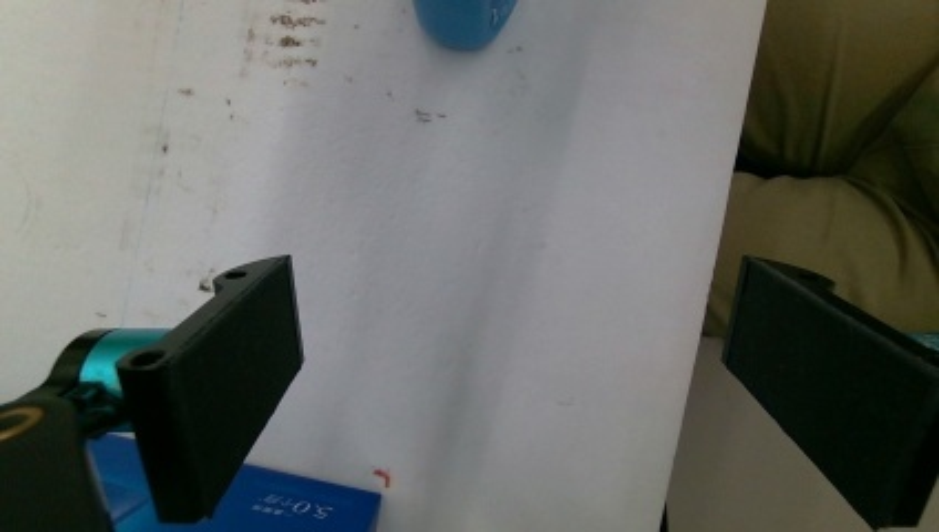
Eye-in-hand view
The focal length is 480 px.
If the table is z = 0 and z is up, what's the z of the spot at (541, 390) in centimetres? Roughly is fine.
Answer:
0
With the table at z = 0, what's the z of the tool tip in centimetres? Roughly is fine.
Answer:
13
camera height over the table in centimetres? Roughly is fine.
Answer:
25
